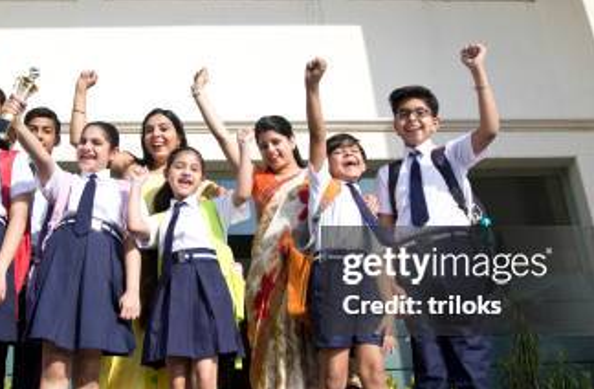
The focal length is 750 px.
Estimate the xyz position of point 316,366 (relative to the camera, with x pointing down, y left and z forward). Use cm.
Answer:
(77, -8, 347)

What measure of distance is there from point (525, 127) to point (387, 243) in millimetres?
2846

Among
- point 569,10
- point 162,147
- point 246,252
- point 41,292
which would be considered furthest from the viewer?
point 569,10

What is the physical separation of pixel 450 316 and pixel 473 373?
25 centimetres

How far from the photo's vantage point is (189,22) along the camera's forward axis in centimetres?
606

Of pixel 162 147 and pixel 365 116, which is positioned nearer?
pixel 162 147

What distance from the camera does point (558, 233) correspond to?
5.79 meters

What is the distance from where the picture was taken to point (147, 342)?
3.25 meters

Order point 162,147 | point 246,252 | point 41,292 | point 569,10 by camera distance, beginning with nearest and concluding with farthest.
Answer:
point 41,292 < point 162,147 < point 246,252 < point 569,10

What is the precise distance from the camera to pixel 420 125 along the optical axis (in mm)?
3705

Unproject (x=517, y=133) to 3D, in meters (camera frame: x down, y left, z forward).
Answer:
(-0.47, -1.65, 5.85)

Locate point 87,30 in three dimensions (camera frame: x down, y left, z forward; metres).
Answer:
(-1.33, 1.69, 5.91)

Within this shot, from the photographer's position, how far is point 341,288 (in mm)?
3227

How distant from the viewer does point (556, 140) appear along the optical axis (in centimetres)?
583

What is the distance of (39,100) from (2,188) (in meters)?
2.40

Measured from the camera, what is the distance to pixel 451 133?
580 centimetres

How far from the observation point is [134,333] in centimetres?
352

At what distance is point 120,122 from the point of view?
5518 mm

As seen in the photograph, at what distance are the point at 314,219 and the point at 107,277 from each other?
95 centimetres

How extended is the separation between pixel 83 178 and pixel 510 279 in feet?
7.15

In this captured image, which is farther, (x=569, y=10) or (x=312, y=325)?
(x=569, y=10)

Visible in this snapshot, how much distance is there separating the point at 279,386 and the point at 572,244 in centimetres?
311

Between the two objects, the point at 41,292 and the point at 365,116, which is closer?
the point at 41,292
